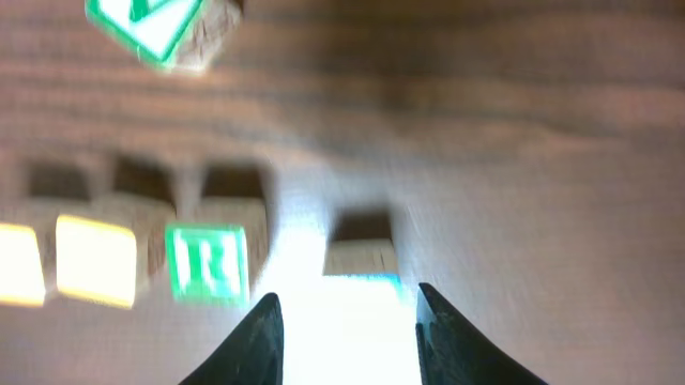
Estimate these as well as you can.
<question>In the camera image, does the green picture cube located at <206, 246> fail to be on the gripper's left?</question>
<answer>No.</answer>
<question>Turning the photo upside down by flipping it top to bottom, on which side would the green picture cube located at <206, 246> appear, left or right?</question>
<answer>Left.</answer>
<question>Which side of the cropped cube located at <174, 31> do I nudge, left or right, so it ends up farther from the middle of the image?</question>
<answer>Right.</answer>
